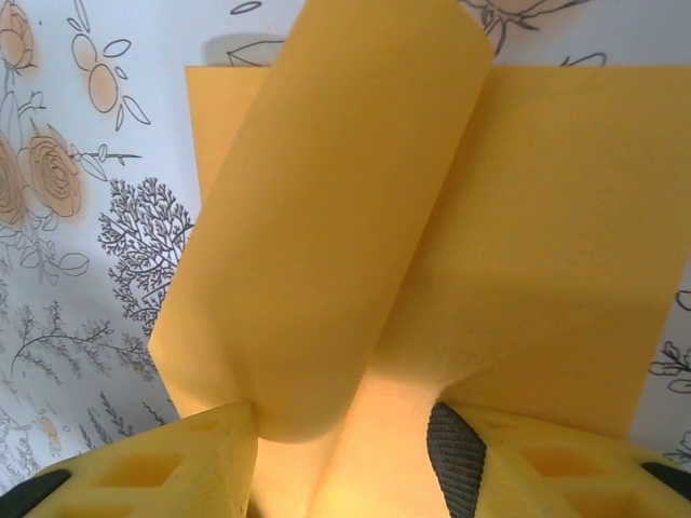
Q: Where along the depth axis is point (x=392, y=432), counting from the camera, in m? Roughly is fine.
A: 0.10 m
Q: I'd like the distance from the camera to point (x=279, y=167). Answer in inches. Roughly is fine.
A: 3 in
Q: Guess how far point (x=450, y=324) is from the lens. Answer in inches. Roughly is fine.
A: 3 in
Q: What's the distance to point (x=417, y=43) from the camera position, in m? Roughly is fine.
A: 0.06 m
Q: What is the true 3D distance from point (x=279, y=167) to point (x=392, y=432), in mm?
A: 64 mm
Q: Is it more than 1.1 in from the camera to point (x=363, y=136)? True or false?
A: True
